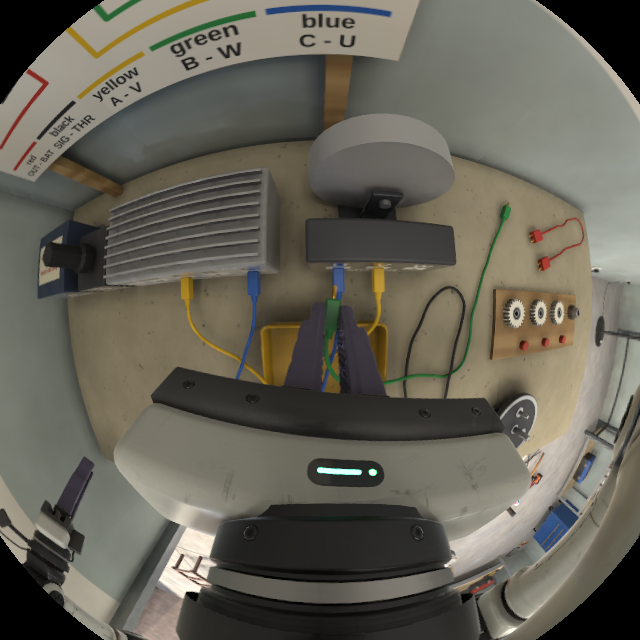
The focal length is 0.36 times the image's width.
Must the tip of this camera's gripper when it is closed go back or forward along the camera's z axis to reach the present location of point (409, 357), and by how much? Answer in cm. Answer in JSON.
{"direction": "forward", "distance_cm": 9.7}

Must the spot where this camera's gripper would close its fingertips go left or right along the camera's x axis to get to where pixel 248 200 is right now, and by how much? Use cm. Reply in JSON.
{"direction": "left", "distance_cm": 8.2}

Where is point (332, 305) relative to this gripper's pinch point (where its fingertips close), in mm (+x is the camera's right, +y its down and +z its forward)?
(1, -9, -9)

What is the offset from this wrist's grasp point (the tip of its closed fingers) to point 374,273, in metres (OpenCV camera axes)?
(0.051, -0.049, 0.044)

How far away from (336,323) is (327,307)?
1.6 cm

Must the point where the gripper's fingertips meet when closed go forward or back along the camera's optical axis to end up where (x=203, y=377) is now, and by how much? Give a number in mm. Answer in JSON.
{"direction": "back", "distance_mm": 133}

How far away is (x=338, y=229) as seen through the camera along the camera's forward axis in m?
0.21

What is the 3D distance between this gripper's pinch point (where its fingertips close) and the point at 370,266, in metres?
0.08

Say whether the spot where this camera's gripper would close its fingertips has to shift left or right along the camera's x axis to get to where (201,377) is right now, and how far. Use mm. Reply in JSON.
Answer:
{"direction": "left", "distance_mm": 53}

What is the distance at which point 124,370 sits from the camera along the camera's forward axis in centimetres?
31.2

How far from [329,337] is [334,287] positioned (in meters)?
0.04

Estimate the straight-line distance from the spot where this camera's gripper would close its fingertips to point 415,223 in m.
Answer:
0.13

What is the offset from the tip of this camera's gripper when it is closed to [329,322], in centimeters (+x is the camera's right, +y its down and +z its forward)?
(-0.2, 0.5, -0.7)

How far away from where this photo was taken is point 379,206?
8.20 inches

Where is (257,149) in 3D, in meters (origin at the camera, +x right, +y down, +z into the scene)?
(-0.095, -0.258, 0.278)

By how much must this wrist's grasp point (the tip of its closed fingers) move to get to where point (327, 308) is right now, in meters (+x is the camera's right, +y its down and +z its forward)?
(-0.004, -0.007, -0.009)

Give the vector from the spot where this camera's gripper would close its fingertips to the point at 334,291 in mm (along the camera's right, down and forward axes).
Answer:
(3, -22, -6)

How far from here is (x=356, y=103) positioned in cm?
19.8

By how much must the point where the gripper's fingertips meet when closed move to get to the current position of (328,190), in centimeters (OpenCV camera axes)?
(-0.1, -13.2, 0.9)
